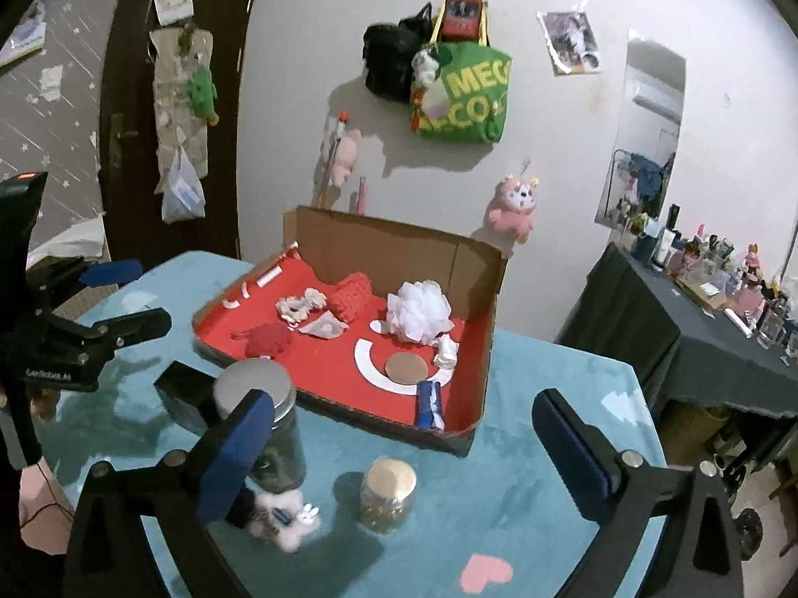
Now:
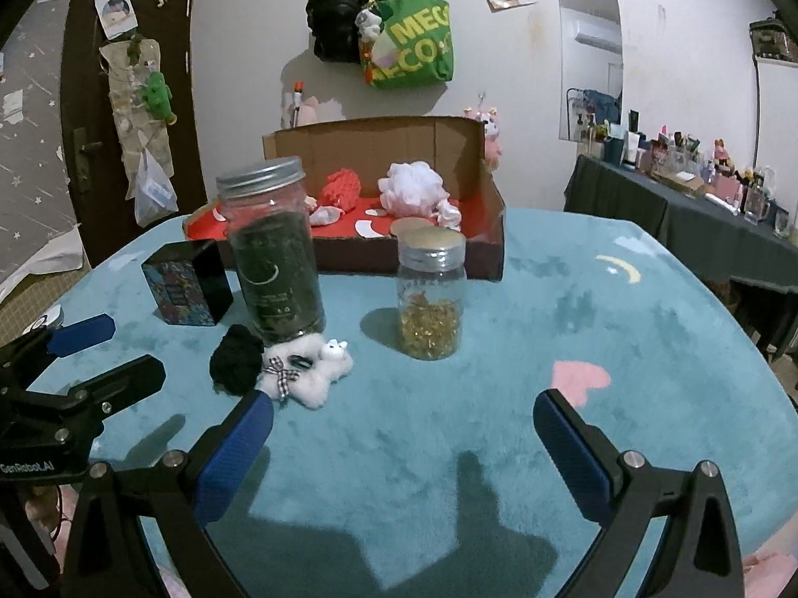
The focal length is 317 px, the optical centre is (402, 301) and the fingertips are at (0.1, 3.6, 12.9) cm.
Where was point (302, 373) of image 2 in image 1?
[281, 528]
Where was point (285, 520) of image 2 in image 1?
out of view
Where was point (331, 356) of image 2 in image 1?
[304, 523]
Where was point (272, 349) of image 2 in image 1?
[260, 498]
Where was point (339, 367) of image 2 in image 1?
[308, 530]
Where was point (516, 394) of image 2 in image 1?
[427, 580]
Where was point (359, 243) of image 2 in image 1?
[345, 410]
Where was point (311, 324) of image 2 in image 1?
[292, 484]
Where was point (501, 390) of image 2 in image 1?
[417, 574]
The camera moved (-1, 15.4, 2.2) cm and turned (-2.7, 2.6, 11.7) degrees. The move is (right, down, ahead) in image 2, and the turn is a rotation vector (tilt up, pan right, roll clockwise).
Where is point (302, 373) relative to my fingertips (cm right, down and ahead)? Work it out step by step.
In image 1: (281, 528)
Lens distortion: too large to triangulate
Depth ≈ 18.2 cm
Right of the camera ≈ -6.1 cm
Down from the camera ≈ 4.4 cm
Offset = (right, down, depth) - fingertips = (-6.1, 4.4, 18.2) - (0.1, 3.6, 12.9) = (-6.2, 0.8, 5.3) cm
Between the fingers? no
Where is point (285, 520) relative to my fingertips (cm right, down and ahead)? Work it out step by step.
In image 1: out of view, so can't triangulate
Depth ≈ 11.4 cm
Right of the camera ≈ -5.5 cm
Down from the camera ≈ 10.2 cm
Offset = (right, down, depth) - fingertips = (-5.5, 10.2, 11.4) - (0.1, 3.6, 12.9) = (-5.6, 6.6, -1.5) cm
Between the fingers? no
